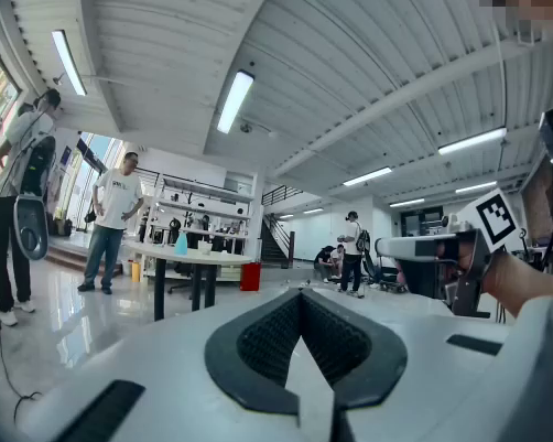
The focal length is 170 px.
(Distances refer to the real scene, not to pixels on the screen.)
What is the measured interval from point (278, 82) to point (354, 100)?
108.8cm

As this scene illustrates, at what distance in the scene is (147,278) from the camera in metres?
2.511

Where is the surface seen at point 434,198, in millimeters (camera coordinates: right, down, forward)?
(5355, -683, 4177)

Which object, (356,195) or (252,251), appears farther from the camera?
(356,195)

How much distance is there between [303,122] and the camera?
8.165 feet

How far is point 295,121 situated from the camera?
2.489 metres

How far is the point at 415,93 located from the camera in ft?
4.148

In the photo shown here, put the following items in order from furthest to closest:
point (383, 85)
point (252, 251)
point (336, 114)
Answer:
1. point (252, 251)
2. point (336, 114)
3. point (383, 85)

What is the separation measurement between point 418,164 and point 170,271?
5507mm

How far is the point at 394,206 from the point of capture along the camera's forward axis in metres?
5.351

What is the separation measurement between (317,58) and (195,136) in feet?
9.170

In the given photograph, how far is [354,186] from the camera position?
460.9 centimetres

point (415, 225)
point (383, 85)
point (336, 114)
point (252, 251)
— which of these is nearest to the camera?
point (383, 85)

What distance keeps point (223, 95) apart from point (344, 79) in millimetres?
1714

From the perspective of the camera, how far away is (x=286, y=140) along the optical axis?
304.4 centimetres

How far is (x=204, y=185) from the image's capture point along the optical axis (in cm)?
311.9

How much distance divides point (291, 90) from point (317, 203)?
4487 millimetres

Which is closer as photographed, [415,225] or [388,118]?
[388,118]

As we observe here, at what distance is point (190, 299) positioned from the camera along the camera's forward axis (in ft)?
7.157

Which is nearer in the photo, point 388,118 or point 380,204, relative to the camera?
point 388,118

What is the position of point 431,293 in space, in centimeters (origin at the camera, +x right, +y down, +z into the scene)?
(21.3, 10.8, 16.7)

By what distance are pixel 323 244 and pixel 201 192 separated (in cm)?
460.1

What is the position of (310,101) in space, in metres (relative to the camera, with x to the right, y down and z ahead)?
(0.454, -1.719, 2.021)
